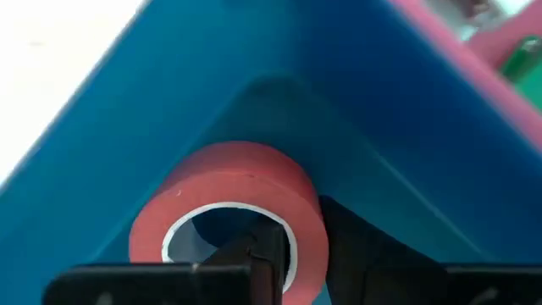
From the camera, how far is the red tape roll @ (x=229, y=195)? In m, please.
=> That's 0.077 m.
What's the camera depth reading for the spot at (x=76, y=53)? In m, please.
=> About 0.118 m.
How far does the spot at (x=214, y=164) lie from the point of view of this shot? In m, please.
=> Around 0.080 m.
Say whether the spot at (x=267, y=70) is located less than 0.3 m from the camera that shot this. True or false?
=> true
Estimate the distance from the camera to the spot at (x=246, y=176). In m, please.
=> Roughly 0.075 m from the viewpoint.
Find which of the spot at (x=388, y=222) and the spot at (x=279, y=254) lies farther from the camera.
=> The more distant is the spot at (x=388, y=222).
Say the depth of the spot at (x=278, y=236). In m, please.
=> 0.072 m, roughly.
